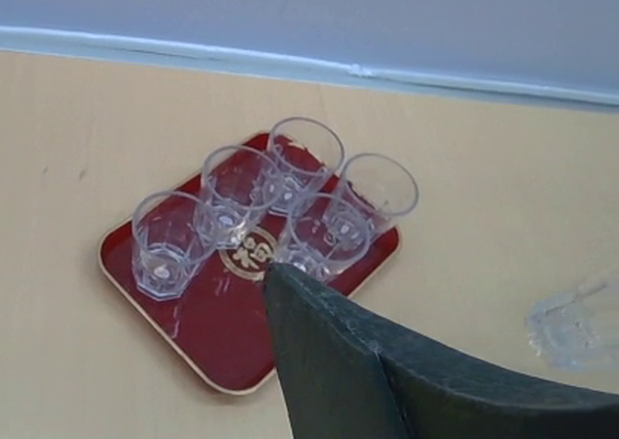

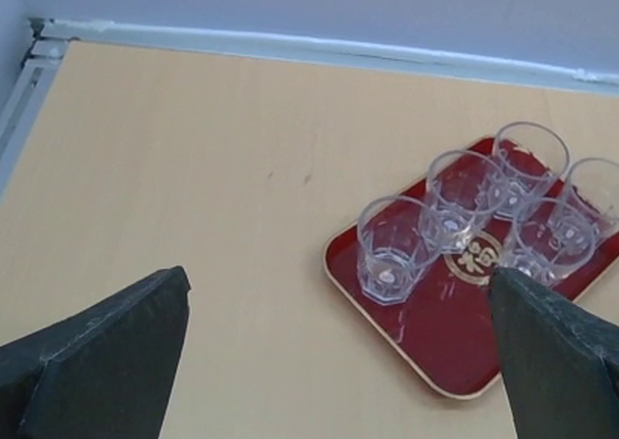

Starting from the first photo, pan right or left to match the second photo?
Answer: Left
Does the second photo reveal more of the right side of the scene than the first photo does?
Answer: No
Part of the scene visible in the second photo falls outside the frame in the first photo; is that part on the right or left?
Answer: Left
